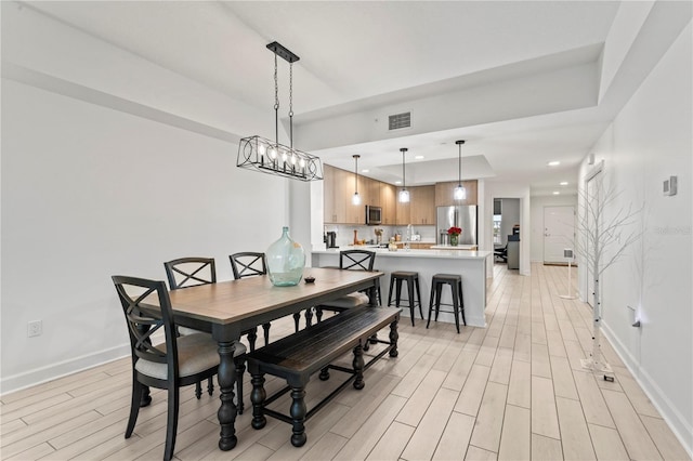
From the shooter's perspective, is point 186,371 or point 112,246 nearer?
point 186,371

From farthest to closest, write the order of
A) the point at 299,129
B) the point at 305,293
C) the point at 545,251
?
1. the point at 545,251
2. the point at 299,129
3. the point at 305,293

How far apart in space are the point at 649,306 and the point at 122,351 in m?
4.62

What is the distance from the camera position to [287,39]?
266cm

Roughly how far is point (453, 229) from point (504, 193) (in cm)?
316

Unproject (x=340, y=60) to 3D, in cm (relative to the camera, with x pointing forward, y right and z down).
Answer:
(295, -5, -157)

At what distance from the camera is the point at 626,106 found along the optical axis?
2.97 meters

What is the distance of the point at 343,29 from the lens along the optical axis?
2.51 meters

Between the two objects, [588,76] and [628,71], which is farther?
[588,76]

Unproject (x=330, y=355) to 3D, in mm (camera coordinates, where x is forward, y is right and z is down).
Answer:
(2066, -101, 807)

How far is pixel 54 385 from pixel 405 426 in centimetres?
281

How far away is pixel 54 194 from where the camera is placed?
2717 millimetres

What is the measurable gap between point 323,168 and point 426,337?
3408 mm

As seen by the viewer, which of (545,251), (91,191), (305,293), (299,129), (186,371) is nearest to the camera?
(186,371)

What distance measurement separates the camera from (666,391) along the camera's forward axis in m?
2.08

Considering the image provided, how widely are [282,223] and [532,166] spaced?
4.65m

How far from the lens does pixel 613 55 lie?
7.94 ft

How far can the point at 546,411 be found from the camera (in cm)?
216

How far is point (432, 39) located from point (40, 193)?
3461 mm

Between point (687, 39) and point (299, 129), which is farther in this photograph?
point (299, 129)

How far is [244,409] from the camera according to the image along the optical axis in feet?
7.30

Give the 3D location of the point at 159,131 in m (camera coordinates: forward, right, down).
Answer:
(3.47, -2.02, -1.07)

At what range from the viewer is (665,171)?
216 centimetres
